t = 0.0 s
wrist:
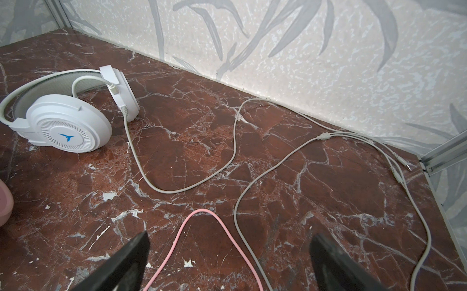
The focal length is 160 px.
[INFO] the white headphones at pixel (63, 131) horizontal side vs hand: Left.
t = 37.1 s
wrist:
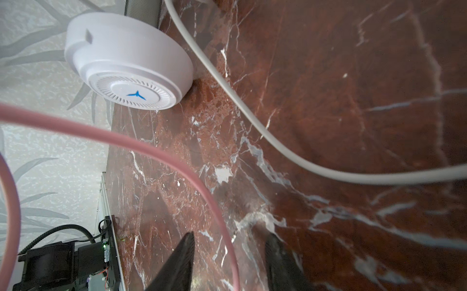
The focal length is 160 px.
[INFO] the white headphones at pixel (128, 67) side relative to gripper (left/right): Left.
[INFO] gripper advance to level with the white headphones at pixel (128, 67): 70 millimeters.
